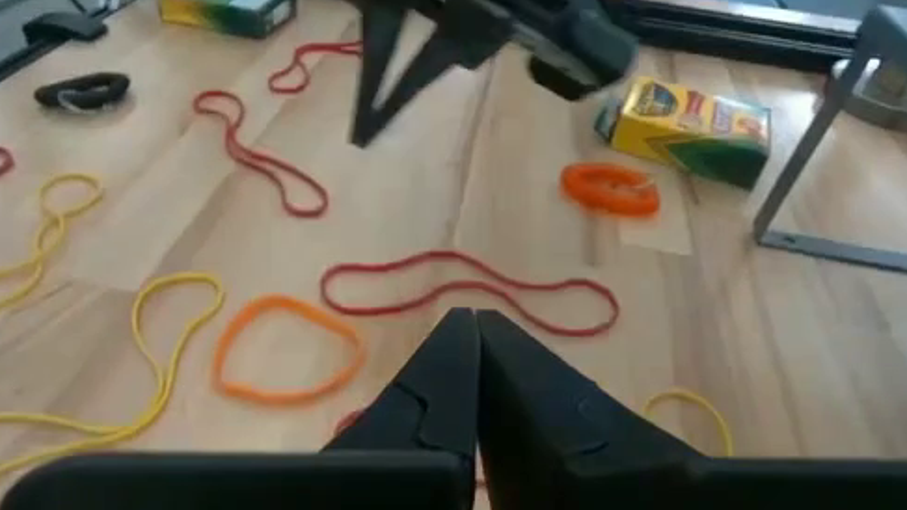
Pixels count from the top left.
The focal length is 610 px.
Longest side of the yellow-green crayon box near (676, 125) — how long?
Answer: 10.9 cm
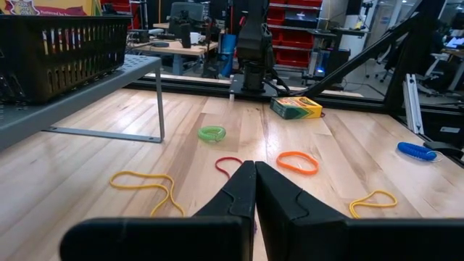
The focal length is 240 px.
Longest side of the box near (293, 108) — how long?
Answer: 11.5 cm
